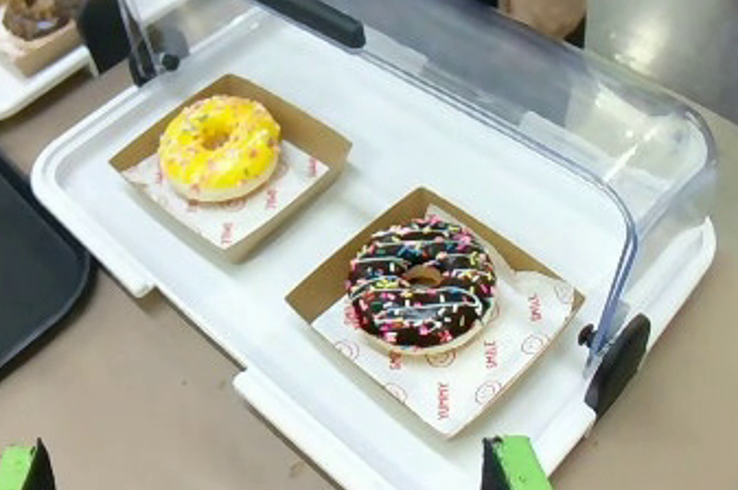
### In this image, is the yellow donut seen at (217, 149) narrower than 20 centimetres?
Yes

